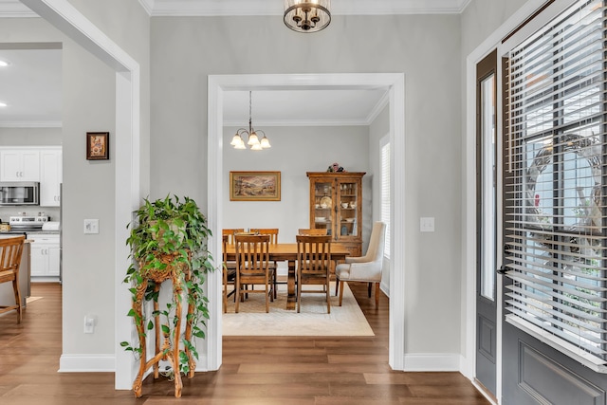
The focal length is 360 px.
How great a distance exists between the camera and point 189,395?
244cm

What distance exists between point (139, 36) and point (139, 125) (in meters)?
0.66

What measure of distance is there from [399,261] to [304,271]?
5.56 ft

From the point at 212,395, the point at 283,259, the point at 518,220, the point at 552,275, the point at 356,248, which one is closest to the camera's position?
the point at 552,275

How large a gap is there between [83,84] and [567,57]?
316 centimetres

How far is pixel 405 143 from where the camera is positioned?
2807mm

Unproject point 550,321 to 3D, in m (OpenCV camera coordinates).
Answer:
(1.20, 0.57, 1.75)

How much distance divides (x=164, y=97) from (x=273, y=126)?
3.92 metres

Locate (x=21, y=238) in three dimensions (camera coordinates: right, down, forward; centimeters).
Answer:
(-318, 41, 406)

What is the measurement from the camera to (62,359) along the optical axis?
2797mm

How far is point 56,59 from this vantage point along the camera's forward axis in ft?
12.5

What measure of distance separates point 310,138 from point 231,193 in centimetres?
177

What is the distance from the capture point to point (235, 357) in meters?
3.06

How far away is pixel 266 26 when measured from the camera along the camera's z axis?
2822mm

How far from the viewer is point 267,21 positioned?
2.82 metres

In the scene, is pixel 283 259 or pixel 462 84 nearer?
pixel 462 84

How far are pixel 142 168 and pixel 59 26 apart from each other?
1051 millimetres

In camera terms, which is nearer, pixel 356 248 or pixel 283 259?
pixel 283 259

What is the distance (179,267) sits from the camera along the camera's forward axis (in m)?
2.43

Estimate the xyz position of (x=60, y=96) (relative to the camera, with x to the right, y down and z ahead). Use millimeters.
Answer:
(-3428, -1497, 5086)

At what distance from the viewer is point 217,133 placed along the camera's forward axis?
2.83 m

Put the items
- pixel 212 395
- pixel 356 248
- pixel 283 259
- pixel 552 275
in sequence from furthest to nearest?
1. pixel 356 248
2. pixel 283 259
3. pixel 212 395
4. pixel 552 275

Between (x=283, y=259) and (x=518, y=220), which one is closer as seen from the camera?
(x=518, y=220)
